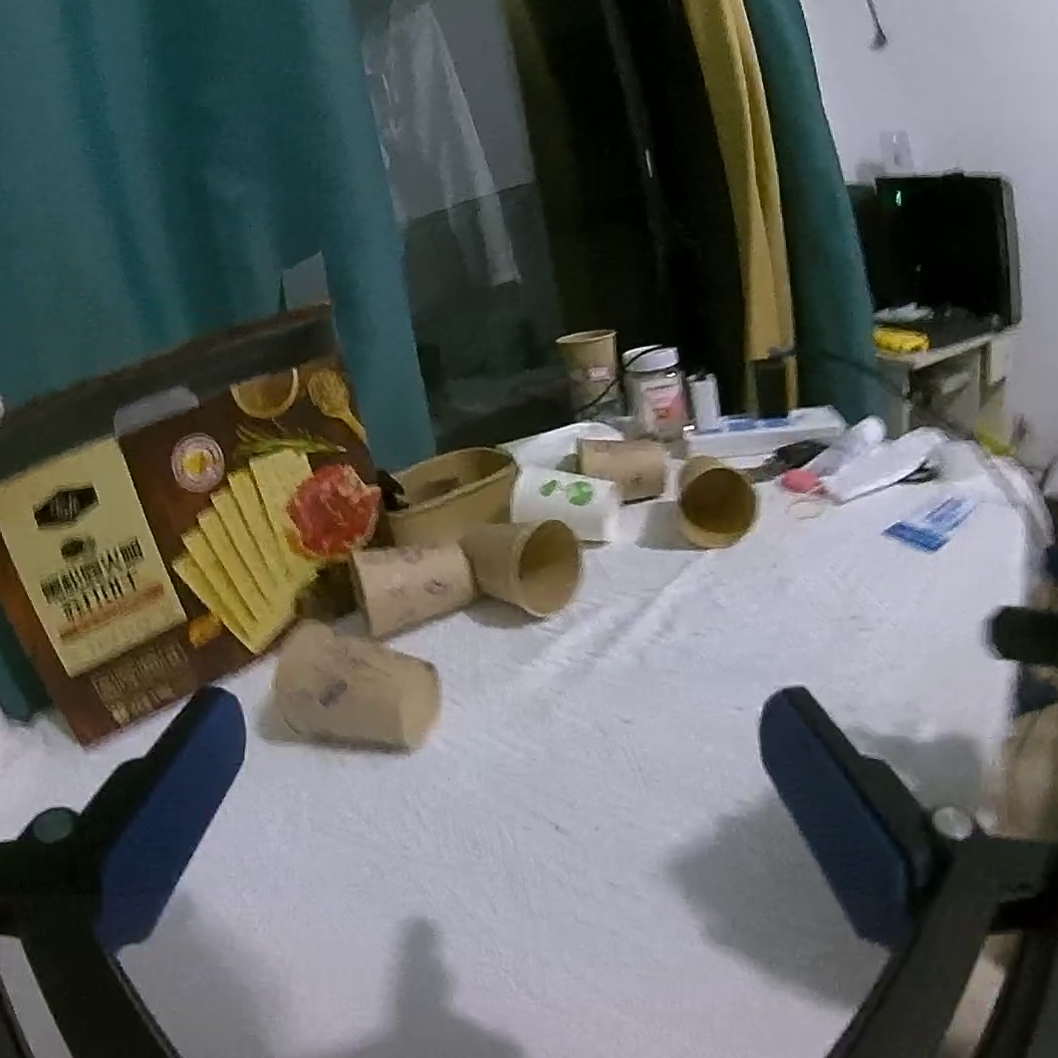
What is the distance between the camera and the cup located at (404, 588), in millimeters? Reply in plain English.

The cup located at (404, 588) lies at roughly 456 mm from the camera.

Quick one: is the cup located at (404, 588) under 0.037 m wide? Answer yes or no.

No

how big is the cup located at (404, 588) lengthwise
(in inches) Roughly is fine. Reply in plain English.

At full length, the cup located at (404, 588) measures close to 4 in.

